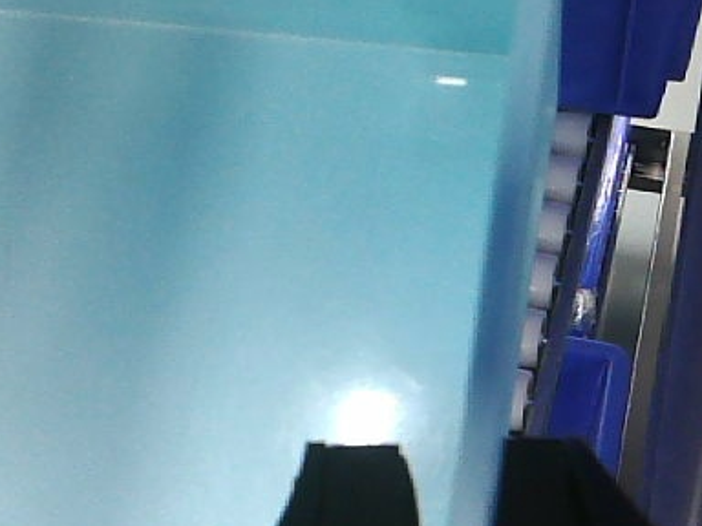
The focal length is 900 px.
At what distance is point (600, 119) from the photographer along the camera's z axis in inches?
21.39

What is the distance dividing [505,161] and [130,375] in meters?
0.135

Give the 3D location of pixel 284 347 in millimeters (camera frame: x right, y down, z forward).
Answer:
(-15, 19, 209)

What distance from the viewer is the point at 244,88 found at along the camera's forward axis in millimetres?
227

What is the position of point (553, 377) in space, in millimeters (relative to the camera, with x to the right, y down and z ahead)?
(102, 58, 451)

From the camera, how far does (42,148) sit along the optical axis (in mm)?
228

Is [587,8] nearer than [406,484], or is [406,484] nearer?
[406,484]

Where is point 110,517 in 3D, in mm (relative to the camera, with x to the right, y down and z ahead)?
(-61, 66, 240)

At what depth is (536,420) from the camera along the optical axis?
437 mm

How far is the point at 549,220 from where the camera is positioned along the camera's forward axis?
0.502m

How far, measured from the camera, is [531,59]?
10.8 centimetres

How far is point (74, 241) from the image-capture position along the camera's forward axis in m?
0.221

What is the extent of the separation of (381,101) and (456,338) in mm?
62

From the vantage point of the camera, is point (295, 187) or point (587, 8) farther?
point (587, 8)

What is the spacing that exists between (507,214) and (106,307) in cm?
13.1

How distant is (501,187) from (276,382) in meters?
0.112

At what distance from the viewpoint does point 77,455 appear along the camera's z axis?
0.761 feet

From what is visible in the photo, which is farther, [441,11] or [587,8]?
[587,8]

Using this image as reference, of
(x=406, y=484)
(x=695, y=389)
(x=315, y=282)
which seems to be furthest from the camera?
(x=695, y=389)

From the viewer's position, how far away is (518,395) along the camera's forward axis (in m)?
0.442

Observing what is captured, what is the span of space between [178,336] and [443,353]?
6.1cm

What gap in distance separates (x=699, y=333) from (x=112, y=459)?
0.288 meters

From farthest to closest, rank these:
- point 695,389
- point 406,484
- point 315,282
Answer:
point 695,389 > point 315,282 > point 406,484
